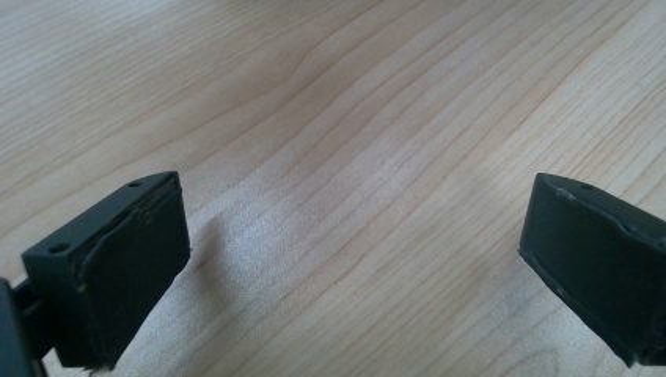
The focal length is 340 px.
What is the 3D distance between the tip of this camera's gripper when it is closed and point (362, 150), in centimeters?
1.6

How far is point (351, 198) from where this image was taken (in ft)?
0.364

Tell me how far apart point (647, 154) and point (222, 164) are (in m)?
0.150

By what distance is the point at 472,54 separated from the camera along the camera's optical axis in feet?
0.442

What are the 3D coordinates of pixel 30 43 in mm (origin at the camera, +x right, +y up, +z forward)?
(-114, 55, 128)

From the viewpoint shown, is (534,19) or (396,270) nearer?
(396,270)

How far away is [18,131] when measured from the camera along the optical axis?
0.114 metres

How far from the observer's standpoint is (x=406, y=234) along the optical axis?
0.352 feet

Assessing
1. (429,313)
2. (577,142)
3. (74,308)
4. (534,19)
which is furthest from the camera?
(534,19)

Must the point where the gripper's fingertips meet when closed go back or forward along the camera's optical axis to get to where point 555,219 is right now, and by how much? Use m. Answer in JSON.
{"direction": "back", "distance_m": 0.037}

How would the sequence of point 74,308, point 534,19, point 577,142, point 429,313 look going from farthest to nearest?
point 534,19
point 577,142
point 429,313
point 74,308

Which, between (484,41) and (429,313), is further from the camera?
(484,41)

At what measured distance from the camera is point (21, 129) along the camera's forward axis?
115 mm

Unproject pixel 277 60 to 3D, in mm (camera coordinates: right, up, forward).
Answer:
(-21, 49, 130)

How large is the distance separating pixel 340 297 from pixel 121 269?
0.190 feet

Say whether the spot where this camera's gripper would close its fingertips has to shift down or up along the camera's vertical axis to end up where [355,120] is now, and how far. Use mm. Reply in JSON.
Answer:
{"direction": "up", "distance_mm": 26}

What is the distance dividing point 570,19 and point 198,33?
155 millimetres

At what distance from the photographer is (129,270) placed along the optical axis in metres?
0.065

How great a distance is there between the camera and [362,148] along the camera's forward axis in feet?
0.386

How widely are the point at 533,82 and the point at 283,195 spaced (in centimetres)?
10.5

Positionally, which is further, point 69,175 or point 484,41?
point 484,41

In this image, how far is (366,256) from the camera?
0.105 meters

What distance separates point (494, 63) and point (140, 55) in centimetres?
13.6

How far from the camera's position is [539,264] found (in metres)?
0.084

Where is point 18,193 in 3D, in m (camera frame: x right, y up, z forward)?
(-0.099, -0.002, 0.107)

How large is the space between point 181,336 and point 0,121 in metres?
0.098

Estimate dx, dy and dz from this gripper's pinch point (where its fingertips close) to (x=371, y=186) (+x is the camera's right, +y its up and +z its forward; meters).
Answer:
(0.003, 0.003, 0.001)
